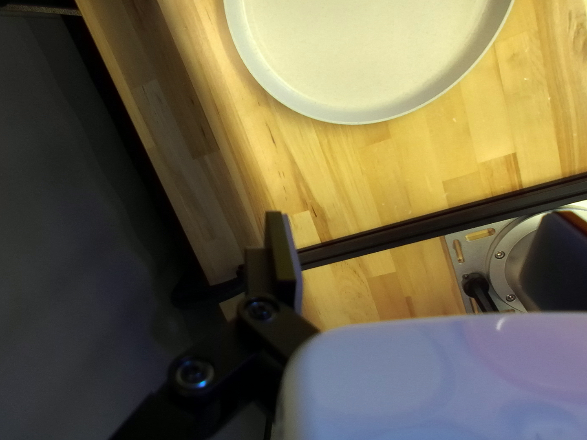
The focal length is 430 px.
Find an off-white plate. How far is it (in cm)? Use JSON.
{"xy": [355, 60], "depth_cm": 41.7}
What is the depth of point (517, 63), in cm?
39.4
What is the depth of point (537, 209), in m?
0.43
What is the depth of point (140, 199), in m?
0.67
